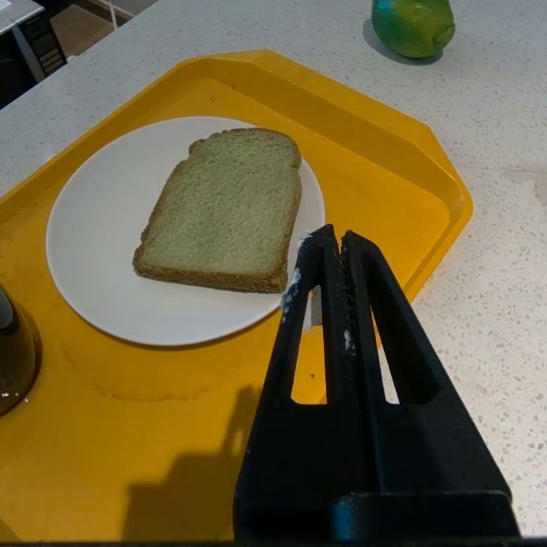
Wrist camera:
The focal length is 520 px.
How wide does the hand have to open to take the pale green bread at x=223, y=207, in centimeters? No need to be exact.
10 centimeters

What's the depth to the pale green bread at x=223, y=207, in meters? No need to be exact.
0.37 meters

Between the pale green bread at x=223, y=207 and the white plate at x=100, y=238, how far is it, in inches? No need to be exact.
4 inches

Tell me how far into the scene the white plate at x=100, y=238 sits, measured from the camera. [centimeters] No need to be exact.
38 centimeters

